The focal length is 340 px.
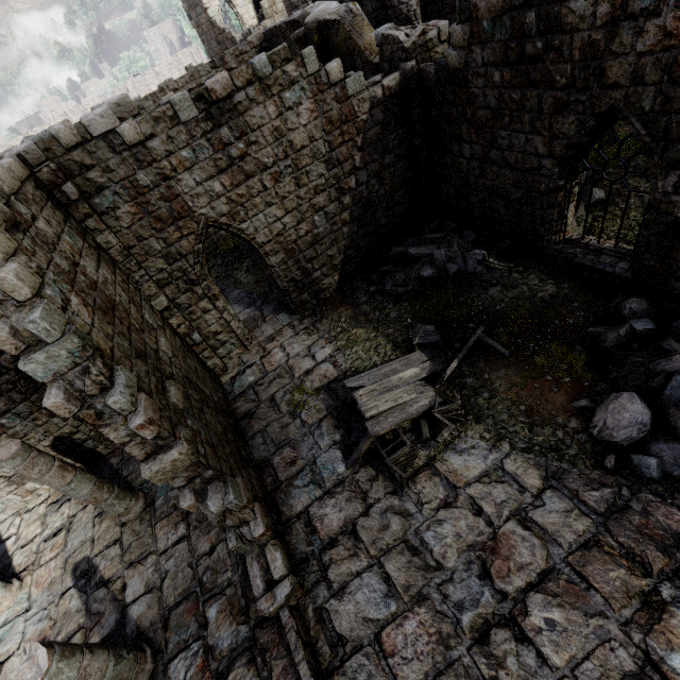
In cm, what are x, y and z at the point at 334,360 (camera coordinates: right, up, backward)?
(-17, -60, -979)

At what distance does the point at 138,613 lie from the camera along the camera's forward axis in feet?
22.8

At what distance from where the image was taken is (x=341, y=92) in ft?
28.5

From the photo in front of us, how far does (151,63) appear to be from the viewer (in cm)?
7638

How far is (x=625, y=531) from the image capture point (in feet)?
17.1

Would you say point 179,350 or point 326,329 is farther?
point 326,329

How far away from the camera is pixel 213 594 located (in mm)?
6703

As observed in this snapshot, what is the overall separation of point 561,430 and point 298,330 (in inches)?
299

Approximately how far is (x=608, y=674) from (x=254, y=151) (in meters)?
11.3

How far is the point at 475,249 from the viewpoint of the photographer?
31.8ft

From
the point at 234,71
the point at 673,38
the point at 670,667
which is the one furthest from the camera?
the point at 234,71

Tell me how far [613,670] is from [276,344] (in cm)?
961

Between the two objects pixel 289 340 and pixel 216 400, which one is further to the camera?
pixel 289 340

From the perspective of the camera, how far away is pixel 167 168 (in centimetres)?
777

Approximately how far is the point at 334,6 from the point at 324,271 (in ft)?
27.6

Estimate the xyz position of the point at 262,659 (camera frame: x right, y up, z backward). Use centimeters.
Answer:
(-130, -537, -572)

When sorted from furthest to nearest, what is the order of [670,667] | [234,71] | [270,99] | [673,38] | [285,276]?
[285,276], [270,99], [234,71], [673,38], [670,667]

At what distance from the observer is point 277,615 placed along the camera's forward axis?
19.3ft

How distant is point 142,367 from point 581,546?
7.75 metres

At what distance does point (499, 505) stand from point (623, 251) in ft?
19.7

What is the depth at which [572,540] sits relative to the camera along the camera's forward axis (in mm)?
5359

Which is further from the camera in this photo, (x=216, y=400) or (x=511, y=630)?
(x=216, y=400)

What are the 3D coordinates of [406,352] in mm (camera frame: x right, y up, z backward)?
(1758, -323, -9000)
